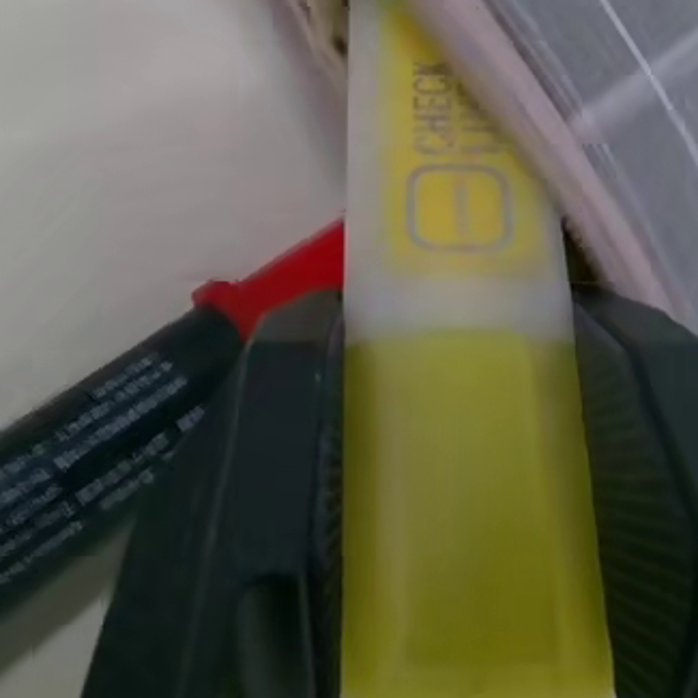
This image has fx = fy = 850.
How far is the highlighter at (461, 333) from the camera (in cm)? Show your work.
Real span ≈ 2.3 cm
Edges: (346, 333), (572, 333)
Span in pixels = 572 − 346 = 226 px
Depth = focal length × real span ÷ span in pixels = 850 × 2.3 ÷ 226 = 8.7 cm
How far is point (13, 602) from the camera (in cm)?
9.5
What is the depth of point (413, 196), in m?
0.096
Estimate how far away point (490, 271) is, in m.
0.091
